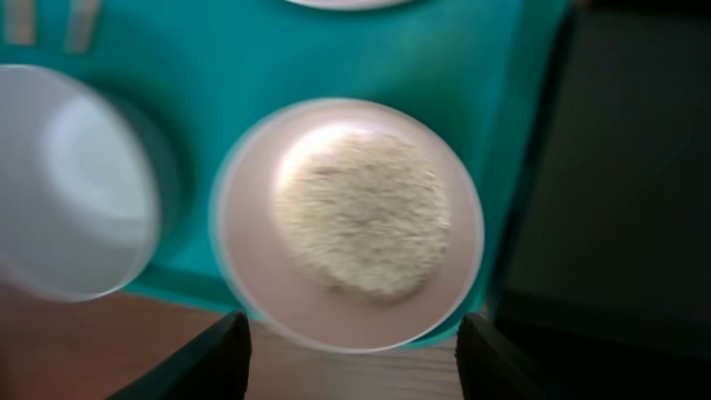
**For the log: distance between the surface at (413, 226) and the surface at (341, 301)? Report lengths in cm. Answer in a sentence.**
The distance separating the surface at (413, 226) and the surface at (341, 301) is roughly 5.9 cm.

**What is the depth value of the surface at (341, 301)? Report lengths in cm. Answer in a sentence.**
The distance between the camera and the surface at (341, 301) comes out to 20.1 cm.

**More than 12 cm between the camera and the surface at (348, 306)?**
yep

